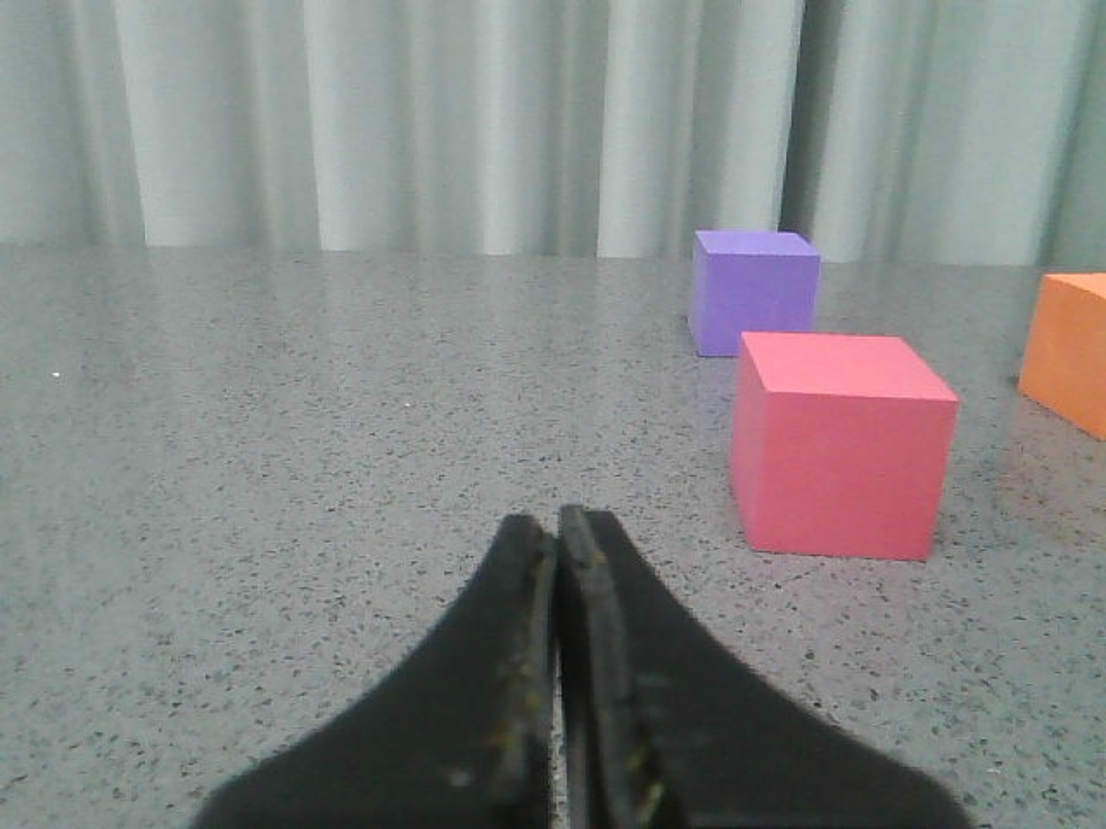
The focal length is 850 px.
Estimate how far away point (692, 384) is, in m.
0.43
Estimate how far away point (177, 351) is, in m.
0.47
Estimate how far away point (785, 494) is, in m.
0.28
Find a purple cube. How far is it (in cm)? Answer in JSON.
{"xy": [754, 275], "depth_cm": 45.3}
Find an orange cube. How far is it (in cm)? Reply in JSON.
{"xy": [1065, 349], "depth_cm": 39.8}
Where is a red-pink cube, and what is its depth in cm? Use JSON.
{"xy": [842, 415], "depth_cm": 27.0}
